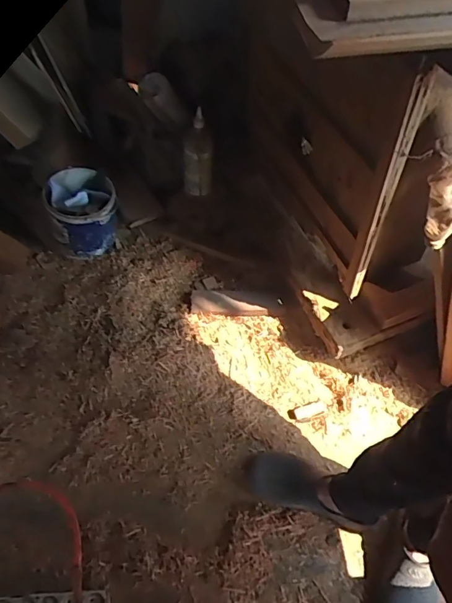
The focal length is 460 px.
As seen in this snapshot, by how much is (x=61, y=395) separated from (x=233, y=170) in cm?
87.9

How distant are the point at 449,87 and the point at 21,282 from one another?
118.9 cm

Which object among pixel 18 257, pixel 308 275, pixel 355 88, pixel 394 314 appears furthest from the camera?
pixel 18 257

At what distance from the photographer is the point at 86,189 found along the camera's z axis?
4.435 ft

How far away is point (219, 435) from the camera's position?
108.9 cm

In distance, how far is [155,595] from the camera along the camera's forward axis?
35.47 inches

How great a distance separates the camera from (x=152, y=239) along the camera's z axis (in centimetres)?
145.8

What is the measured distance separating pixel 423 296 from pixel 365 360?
207mm

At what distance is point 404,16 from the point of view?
0.387 m

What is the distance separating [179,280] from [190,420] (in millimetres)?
423

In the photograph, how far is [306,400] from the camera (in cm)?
112.5

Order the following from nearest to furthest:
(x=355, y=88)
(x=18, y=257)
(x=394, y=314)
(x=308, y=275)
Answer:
(x=355, y=88) < (x=394, y=314) < (x=308, y=275) < (x=18, y=257)

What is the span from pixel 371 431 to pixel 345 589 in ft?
1.098

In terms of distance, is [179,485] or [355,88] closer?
[355,88]

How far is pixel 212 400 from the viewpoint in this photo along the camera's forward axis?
1139mm

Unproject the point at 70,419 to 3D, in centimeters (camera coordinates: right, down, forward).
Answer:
(-37.1, 28.2, 111.3)

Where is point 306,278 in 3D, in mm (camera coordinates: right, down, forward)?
(212, -59, 1222)

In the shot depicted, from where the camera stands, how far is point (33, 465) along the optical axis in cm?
105.0

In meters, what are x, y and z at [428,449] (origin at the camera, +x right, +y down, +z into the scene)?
(0.315, 0.230, 0.722)

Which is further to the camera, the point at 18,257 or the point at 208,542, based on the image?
the point at 18,257

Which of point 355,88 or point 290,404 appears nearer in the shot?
point 355,88

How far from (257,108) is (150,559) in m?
1.129

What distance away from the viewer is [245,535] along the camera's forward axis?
3.151 ft
